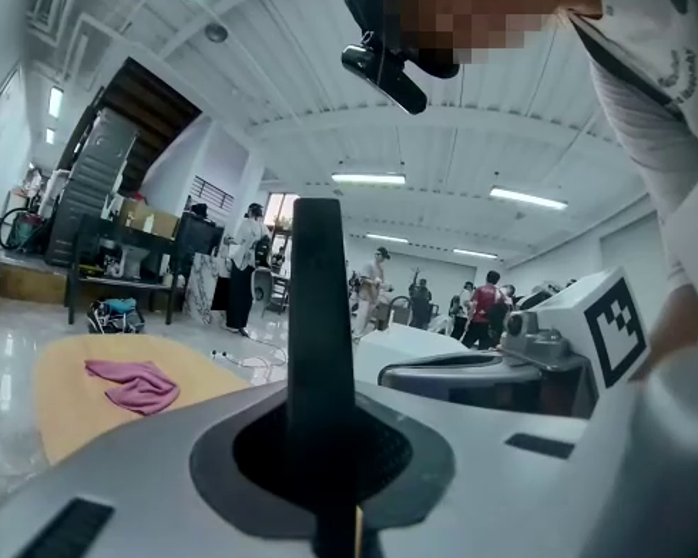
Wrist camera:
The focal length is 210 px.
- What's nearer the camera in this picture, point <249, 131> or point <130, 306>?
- Point <130, 306>.
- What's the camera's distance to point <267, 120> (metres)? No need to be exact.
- 2.5 m.
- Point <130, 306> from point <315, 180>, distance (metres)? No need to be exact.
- 3.9 m.
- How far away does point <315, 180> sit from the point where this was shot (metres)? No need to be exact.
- 4.1 m.
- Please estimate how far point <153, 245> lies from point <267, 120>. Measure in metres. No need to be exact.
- 2.3 m.
